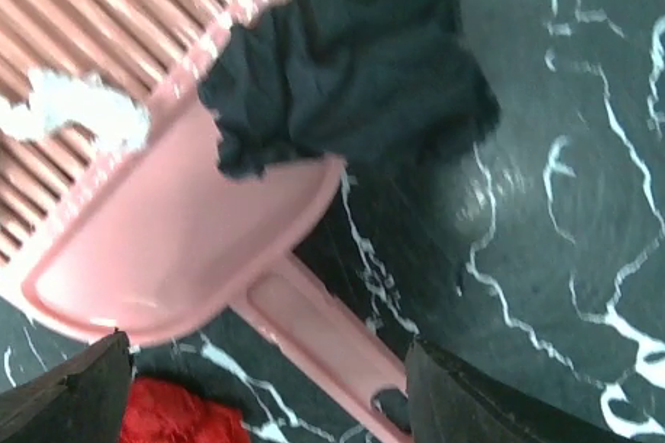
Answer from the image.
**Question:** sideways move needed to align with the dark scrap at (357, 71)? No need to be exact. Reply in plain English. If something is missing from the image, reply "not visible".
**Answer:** With respect to the gripper tips, the lateral displacement of the dark scrap at (357, 71) is 19 mm right.

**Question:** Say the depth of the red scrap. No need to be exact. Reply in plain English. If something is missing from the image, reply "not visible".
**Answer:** The distance between the lens and the red scrap is 175 mm.

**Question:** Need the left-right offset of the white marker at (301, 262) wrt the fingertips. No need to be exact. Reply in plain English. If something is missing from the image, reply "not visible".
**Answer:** not visible

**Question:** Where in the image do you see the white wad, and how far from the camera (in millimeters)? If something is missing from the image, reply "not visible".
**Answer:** (23, 129), 134 mm

